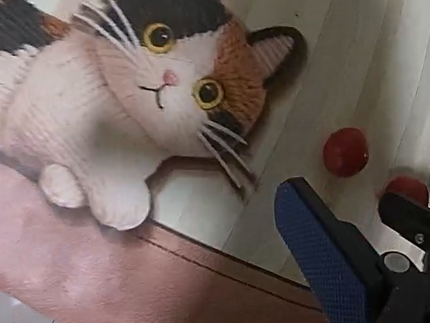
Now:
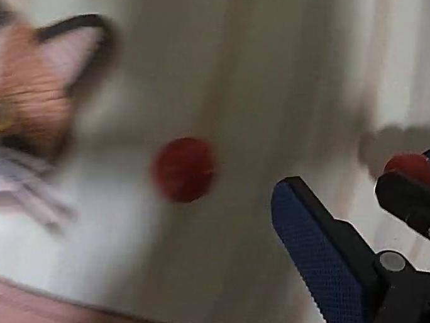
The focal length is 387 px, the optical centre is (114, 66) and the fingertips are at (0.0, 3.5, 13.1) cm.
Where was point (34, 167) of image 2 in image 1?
[232, 140]
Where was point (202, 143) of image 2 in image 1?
[361, 133]
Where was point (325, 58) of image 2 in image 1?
out of view
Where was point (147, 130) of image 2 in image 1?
[318, 121]
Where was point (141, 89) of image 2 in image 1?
[317, 90]
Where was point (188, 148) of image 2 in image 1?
[351, 136]
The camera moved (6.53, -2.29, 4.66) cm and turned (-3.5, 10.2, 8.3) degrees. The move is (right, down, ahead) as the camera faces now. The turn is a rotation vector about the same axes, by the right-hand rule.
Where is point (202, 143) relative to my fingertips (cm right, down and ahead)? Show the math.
Match in image 1: (361, 133)
Lens distortion: too large to triangulate
Estimated depth ≈ 15.2 cm
Right of the camera ≈ 3.6 cm
Down from the camera ≈ 3.1 cm
Offset = (right, down, depth) - fingertips = (3.6, 3.1, 15.2) - (0.0, 3.5, 13.1) = (3.6, -0.4, 2.1) cm
Would the fingertips close on that exact spot? no
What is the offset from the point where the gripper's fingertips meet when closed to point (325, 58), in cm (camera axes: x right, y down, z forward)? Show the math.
Match in image 1: out of view, so can't triangulate
Estimated depth ≈ 17.2 cm
Right of the camera ≈ 10.5 cm
Down from the camera ≈ -0.4 cm
Offset = (right, down, depth) - fingertips = (10.5, -0.4, 17.2) - (0.0, 3.5, 13.1) = (10.5, -3.9, 4.1) cm
Would the fingertips close on that exact spot? no
